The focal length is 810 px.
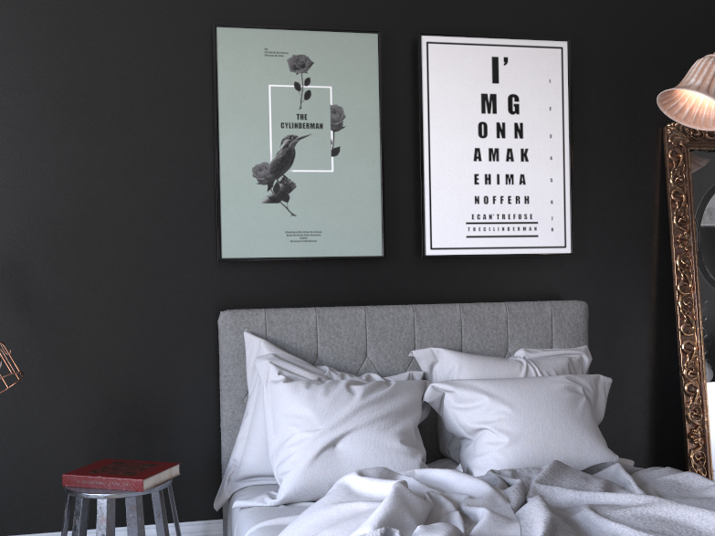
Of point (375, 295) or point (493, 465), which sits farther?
point (375, 295)

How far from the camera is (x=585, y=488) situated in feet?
8.99

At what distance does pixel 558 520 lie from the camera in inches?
90.0

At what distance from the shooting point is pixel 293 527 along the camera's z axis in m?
2.41

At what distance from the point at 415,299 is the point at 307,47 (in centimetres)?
129

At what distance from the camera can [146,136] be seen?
3.65 metres

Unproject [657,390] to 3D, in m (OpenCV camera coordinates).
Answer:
(1.55, 0.63, 4.23)

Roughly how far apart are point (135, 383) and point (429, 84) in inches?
77.5

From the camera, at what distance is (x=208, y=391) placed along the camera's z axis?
3.69 m

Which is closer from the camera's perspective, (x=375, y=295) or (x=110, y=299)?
(x=110, y=299)

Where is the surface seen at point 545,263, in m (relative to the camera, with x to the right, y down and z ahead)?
(0.94, -0.02, 4.09)

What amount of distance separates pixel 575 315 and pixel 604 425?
0.64 meters

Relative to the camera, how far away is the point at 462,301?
399 centimetres

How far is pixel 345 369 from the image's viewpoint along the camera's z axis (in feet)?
12.0

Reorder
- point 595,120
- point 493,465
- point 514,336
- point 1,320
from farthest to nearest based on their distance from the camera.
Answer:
1. point 595,120
2. point 514,336
3. point 1,320
4. point 493,465

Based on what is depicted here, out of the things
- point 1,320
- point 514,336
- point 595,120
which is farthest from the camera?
point 595,120

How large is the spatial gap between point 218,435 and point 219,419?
2.8 inches

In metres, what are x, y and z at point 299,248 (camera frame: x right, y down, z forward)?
(-0.27, -0.09, 3.76)

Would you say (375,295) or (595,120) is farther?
(595,120)

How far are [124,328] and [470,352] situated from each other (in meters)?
1.60

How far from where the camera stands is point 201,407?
3683 millimetres

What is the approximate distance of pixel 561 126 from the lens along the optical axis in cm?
407

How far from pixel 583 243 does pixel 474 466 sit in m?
1.46
